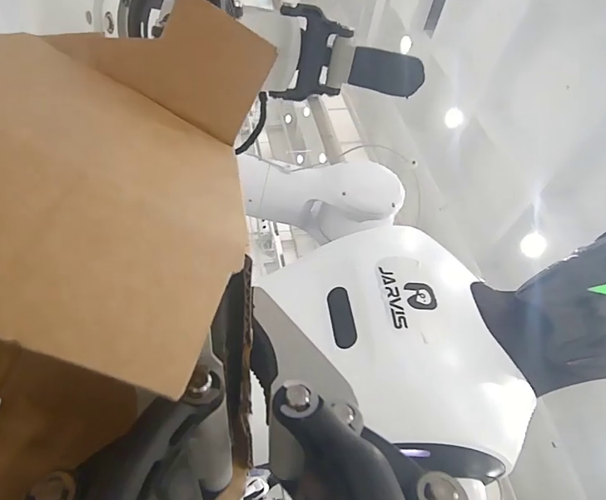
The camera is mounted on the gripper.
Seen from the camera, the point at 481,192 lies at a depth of 482.8 cm.
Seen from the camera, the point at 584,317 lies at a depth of 44.0 cm.
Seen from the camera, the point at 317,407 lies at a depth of 8.4 cm.
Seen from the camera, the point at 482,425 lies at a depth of 37.5 cm.
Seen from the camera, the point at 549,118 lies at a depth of 420.8 cm.
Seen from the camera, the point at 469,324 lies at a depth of 41.2 cm.
